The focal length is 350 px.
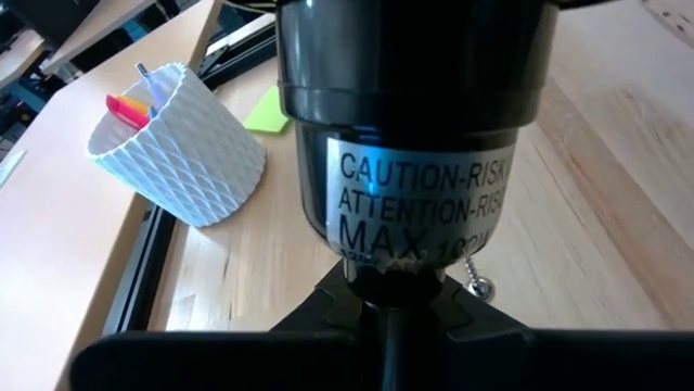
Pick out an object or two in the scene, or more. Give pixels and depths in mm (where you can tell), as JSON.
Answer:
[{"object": "pull chain", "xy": [475, 285]}, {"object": "black socket", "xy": [412, 129], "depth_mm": 57}]

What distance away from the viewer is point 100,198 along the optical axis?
58.3cm

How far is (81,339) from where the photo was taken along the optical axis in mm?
402

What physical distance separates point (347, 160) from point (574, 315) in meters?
0.189

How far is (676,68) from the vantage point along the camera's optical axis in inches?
9.54

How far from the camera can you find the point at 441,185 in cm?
6.0

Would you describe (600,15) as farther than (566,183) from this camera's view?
Yes

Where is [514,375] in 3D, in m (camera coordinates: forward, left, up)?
(0.039, -0.019, -0.020)

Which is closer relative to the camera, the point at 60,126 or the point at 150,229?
the point at 150,229

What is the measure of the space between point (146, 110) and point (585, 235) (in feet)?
1.249

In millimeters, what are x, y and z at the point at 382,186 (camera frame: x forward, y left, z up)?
(61, -6, 2)

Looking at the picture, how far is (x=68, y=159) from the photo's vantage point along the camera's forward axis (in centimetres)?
77.0

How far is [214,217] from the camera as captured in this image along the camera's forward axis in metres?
0.354

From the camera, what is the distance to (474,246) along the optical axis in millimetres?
68

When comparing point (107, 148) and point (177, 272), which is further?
point (177, 272)

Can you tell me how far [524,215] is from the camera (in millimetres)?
231

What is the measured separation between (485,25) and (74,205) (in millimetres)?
755
